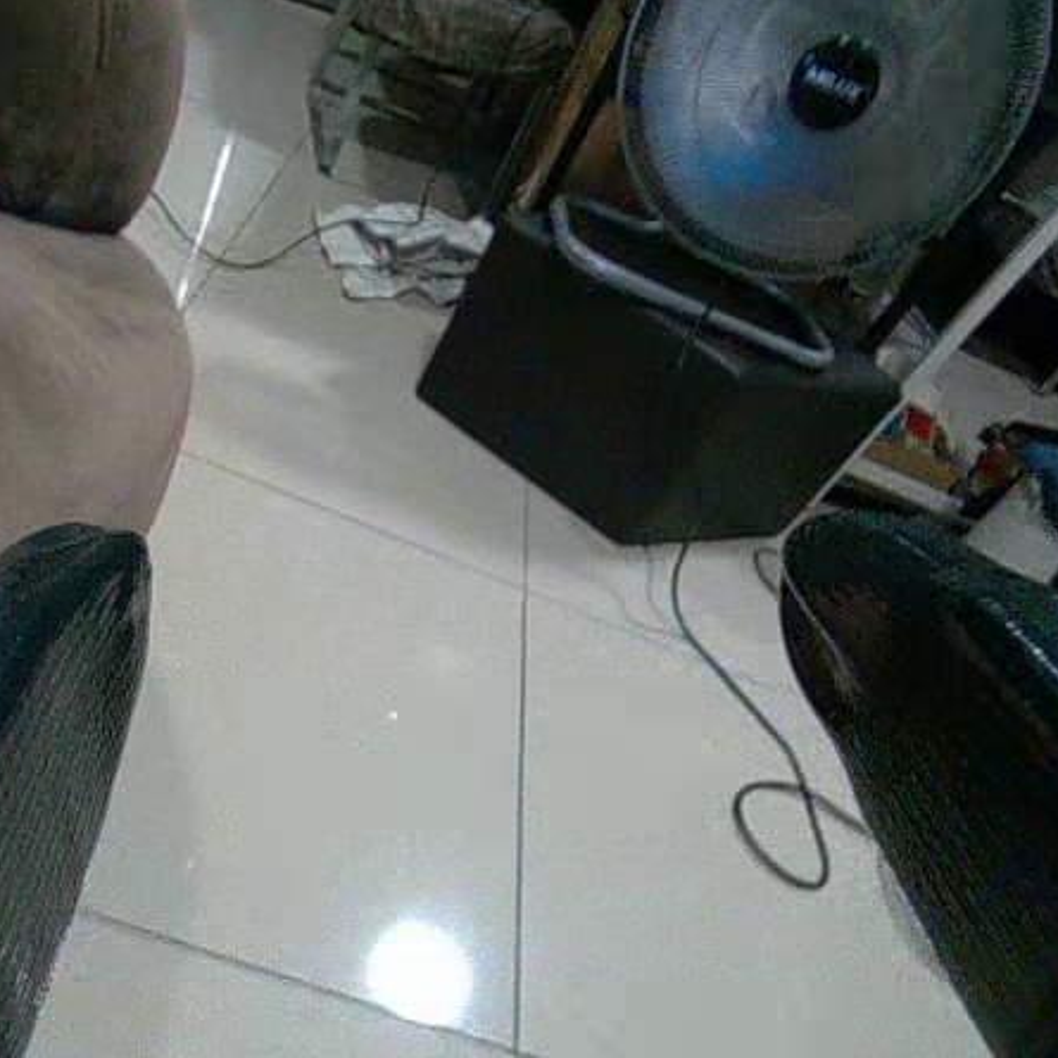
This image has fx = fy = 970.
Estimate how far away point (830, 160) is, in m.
1.161
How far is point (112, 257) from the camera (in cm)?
76.5
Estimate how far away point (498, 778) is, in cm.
99.9
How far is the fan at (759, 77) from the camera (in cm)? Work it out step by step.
True span ~ 46.7 cm
Opposite edges: (633, 24), (990, 175)
Apparent span = sqrt((990 - 633)**2 + (175 - 24)**2) = 388 px
Depth = focal length * true span / apparent span = 970 * 46.7 / 388 = 116.8 cm
